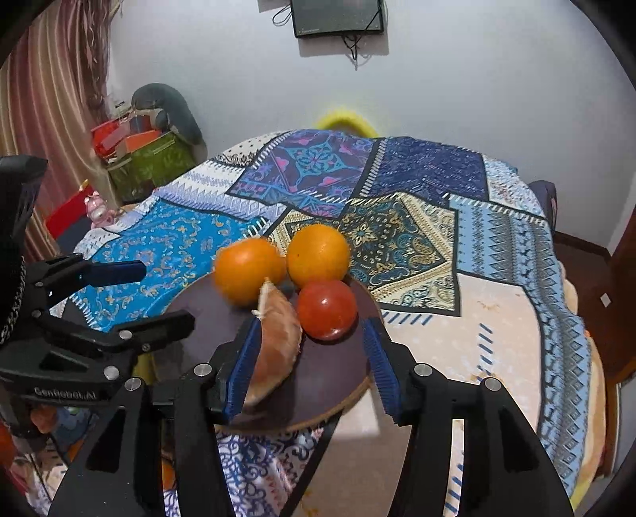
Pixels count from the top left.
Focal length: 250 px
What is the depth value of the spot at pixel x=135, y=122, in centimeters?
98 cm

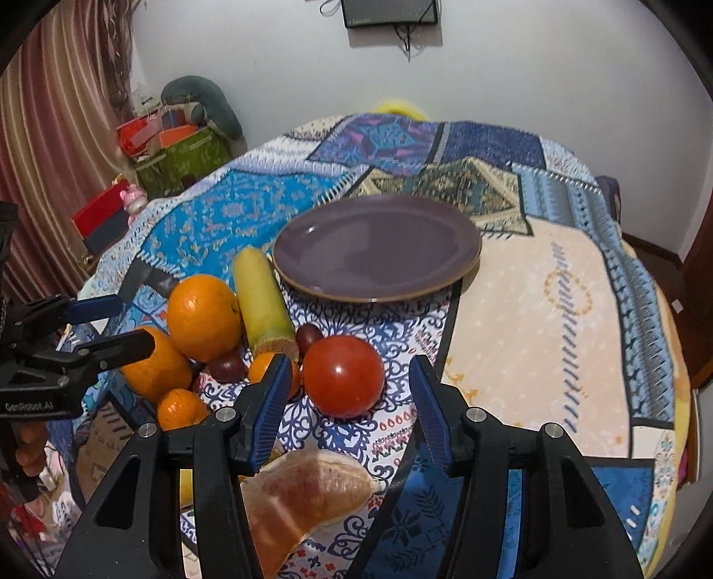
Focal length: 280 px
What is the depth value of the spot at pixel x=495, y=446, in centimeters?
6 cm

